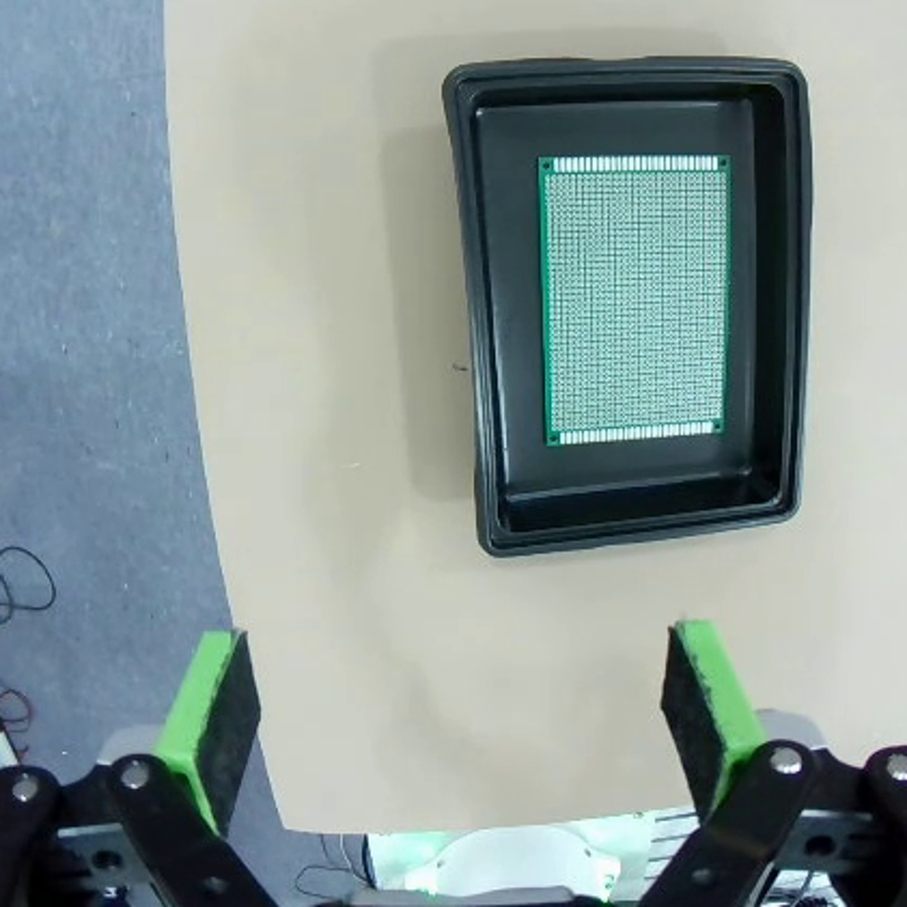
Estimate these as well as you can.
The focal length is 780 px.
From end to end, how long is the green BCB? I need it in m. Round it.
0.12

